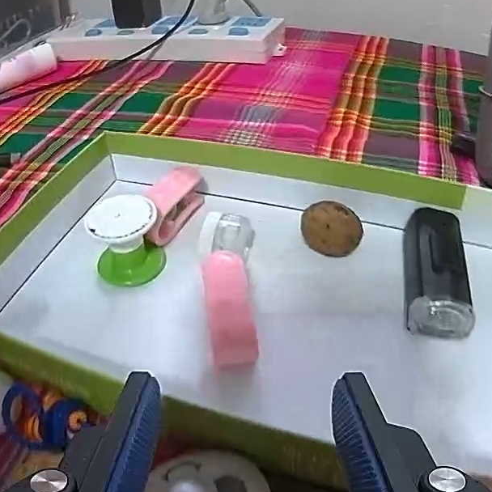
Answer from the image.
To retreat from the brown walnut-like ball, should a gripper at the image's centre head left or right in the picture? Left
If the gripper is at the image centre, which way, right or left, must it move in the image to get away from the green-footed white spool? Right
Which of the image's two halves, right or left, should you print if you want the black torch in the print? Right
To crop away whatever lies beyond the black torch, on the side opposite the brown walnut-like ball, which edge of the image would you trim, left or right? Right
